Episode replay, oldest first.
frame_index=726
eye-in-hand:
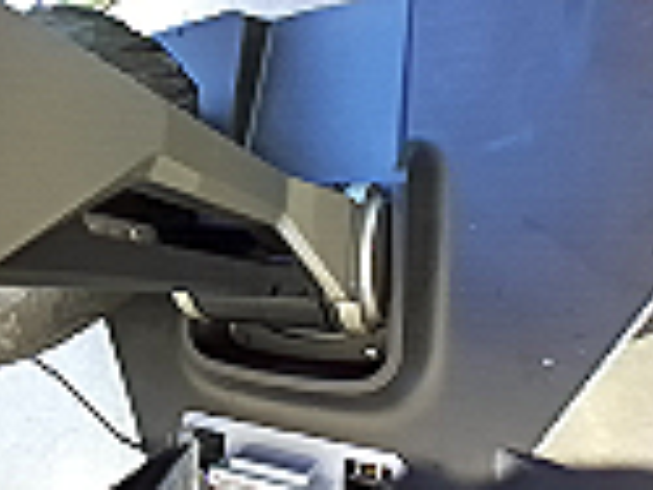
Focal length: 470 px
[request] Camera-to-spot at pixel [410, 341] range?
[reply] approx. 0.376 m
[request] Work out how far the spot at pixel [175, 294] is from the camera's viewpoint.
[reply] approx. 0.446 m
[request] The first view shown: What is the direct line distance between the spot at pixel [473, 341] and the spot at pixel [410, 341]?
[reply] approx. 0.046 m
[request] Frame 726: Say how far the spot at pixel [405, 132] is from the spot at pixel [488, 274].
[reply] approx. 0.130 m
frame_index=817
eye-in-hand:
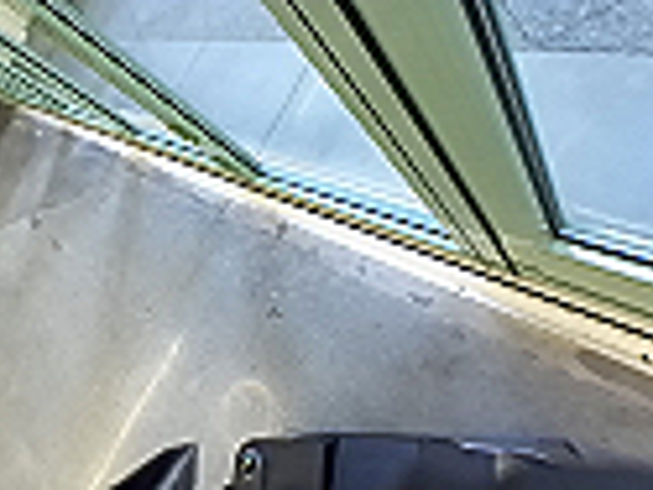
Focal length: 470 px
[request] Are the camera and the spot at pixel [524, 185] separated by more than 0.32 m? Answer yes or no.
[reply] yes
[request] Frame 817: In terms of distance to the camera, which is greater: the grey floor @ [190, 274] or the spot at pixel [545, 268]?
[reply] the grey floor @ [190, 274]
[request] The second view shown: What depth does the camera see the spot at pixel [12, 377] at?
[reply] approx. 2.040 m
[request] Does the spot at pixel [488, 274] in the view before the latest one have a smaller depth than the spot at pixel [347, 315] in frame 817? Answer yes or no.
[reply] yes
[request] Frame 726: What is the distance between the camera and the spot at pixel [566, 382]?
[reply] approx. 0.351 m
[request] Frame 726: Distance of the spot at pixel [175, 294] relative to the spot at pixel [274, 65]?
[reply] approx. 0.284 m
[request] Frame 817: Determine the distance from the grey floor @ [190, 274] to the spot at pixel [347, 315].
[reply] approx. 0.691 m
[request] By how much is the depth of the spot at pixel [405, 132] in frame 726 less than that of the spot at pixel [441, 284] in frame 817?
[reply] 0.794 m
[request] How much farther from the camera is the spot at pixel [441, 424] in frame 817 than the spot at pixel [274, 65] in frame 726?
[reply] 0.526 m
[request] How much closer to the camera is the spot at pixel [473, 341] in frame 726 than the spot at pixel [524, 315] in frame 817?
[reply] 0.696 m
